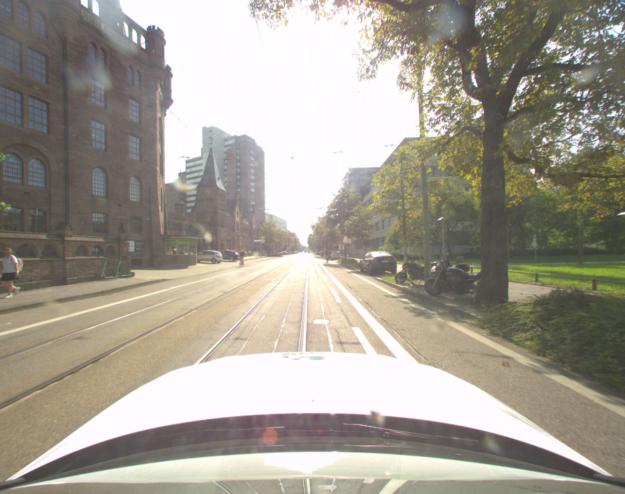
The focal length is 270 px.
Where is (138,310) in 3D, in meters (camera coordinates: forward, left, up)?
(6.89, 4.63, -1.66)

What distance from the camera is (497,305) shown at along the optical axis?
6.90 meters

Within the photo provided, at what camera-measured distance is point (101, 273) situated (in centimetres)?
1380

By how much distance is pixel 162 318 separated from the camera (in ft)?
20.0

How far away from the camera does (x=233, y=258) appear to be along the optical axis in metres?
39.6

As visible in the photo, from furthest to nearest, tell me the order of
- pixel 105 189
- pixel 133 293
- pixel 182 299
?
1. pixel 105 189
2. pixel 133 293
3. pixel 182 299

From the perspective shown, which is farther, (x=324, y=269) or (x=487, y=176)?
(x=324, y=269)

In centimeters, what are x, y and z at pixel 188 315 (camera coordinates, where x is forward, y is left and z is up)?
(636, 304, -163)

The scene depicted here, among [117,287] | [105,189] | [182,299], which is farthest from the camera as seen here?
[105,189]

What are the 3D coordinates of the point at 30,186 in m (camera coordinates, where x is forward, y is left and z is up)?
(17.79, 19.68, 4.15)

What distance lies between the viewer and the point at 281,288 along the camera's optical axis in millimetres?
11027

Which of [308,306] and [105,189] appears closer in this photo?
[308,306]

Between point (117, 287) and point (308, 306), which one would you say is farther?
point (117, 287)

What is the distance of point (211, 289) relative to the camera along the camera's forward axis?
10.7 metres

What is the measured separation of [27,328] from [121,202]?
21589 millimetres

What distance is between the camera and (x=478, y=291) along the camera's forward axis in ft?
24.5

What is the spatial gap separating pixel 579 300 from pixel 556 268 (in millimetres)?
14219

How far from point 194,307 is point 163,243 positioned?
23.2 meters

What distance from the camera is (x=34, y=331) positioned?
198 inches

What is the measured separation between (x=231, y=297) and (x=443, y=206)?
75.4ft

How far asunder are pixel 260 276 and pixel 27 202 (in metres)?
17.0

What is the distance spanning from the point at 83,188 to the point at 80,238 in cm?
1098

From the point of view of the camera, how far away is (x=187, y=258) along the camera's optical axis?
28.1 m
